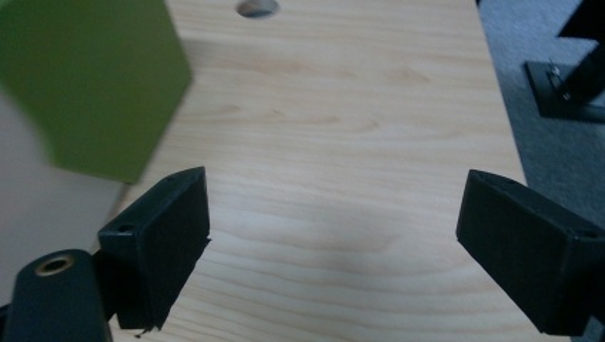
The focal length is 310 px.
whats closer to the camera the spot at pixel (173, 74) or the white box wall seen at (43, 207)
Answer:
the white box wall seen at (43, 207)
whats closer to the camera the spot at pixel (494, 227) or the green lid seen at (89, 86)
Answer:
the spot at pixel (494, 227)
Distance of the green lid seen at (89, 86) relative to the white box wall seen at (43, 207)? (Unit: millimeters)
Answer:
68 millimeters
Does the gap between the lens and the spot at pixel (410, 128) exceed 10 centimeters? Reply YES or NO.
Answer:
YES
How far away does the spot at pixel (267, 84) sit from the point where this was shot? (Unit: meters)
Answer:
0.284 meters
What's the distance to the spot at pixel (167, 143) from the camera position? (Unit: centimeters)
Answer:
24.6 centimeters
